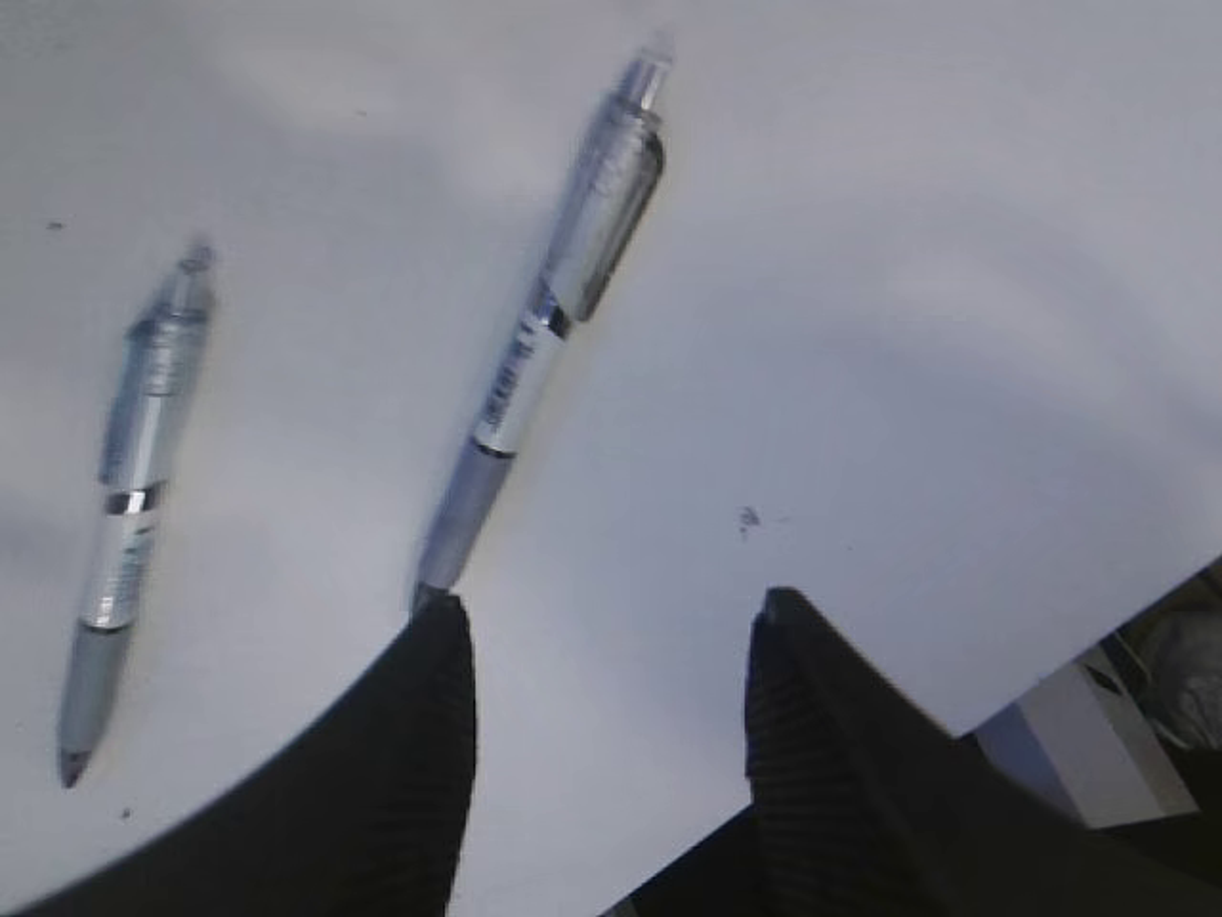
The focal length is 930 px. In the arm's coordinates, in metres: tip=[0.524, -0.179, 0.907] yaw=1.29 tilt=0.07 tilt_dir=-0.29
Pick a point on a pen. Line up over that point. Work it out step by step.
Pen: pixel (545, 344)
Where the gripper would land: (597, 314)
Offset right in the picture ≈ -0.011 m
Offset up in the picture ≈ -0.005 m
Picture right, in the arm's axes = (cos(yaw), sin(yaw)) = (cos(1.29), sin(1.29)) = (0.277, 0.961)
Picture up, in the arm's axes = (-sin(yaw), cos(yaw)) = (-0.961, 0.277)
Move = offset right × picture right + offset up × picture up = -0.011 × (0.277, 0.961) + (-0.005) × (-0.961, 0.277) = (0.002, -0.012) m
New position = tip + move = (0.524, -0.179) + (0.002, -0.012) = (0.526, -0.191) m
Length of the move = √(0.002² + (-0.012)²) = 0.012 m
Lined up before moving (within 0.02 m)? 0.012 < 0.02, so yes
